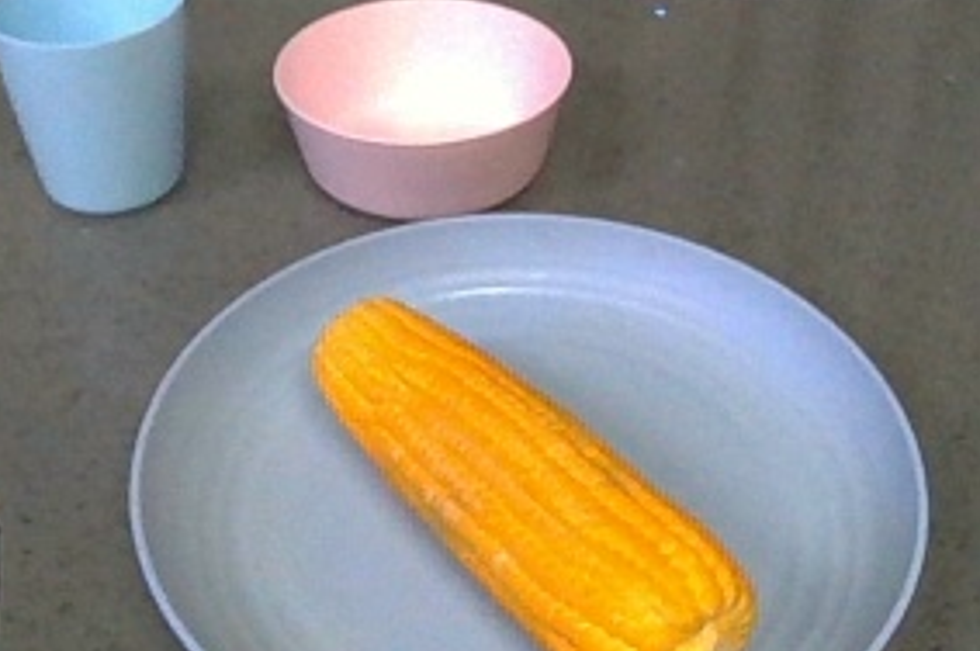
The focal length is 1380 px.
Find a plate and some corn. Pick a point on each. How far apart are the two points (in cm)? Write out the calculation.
Plate: at (296, 580), depth ≈ 38.3 cm
Corn: at (597, 562), depth ≈ 33.7 cm
Gap across the image ≈ 8.0 cm
Depth gap = 38.3 - 33.7 = 4.6 cm
Straight-line distance = √(gap across the image² + depth gap²) = √(8.0² + 4.6²) = 9.2 cm
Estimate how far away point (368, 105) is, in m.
0.59
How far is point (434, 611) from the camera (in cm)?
37.3
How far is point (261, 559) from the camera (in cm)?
38.7
